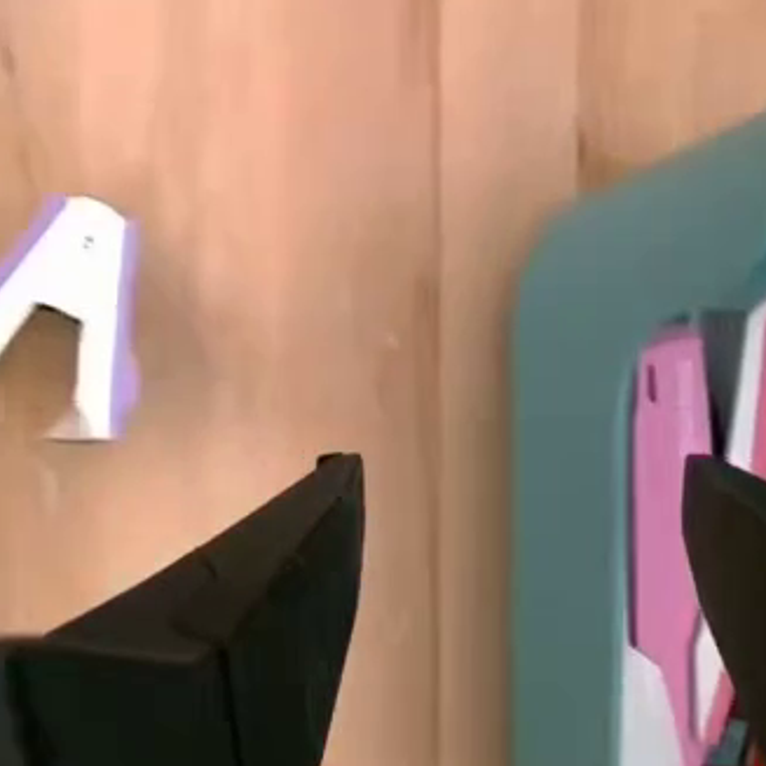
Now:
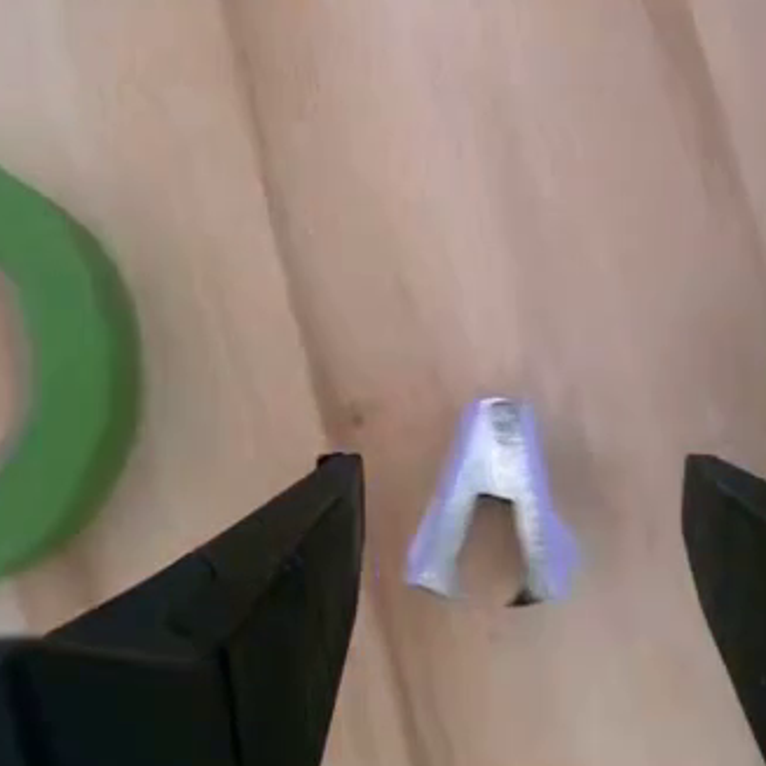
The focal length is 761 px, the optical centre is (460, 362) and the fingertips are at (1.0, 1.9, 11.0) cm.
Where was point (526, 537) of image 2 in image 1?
[88, 368]
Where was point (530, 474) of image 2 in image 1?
[116, 298]
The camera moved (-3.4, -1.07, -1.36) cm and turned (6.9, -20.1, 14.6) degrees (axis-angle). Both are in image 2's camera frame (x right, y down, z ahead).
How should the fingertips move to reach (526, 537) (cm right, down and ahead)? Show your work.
In image 1: (88, 368)
Lens distortion: small
With the camera's turn undone = (88, 368) rotated by (-6.9, 20.1, -14.6) degrees = (399, 509)
Disparity in x = 399 - 526 = -127 px
Pixels from centre = 399 - 460 = -61 px
Depth = (focal length * move right - pixels from centre * move ahead) / disparity = (761 * (-3.4) - (-61) * (-1.36)) / (-127) = (-2587.4 - 82.96) / (-127) = -2670.36 / (-127) = 21.0 cm
Right of the camera = (x - centre x) * depth / focal length = (526 - 460) * 21.0 / 761 = 1.8 cm
Down from the camera = (y - centre y) * depth / focal length = (537 - 362) * 21.0 / 761 = 4.8 cm
Offset = (right, down, depth) - fingertips = (1.8, 4.8, 21.0) - (1.0, 1.9, 11.0) = (0.8, 2.9, 10.0) cm
Between the fingers? no
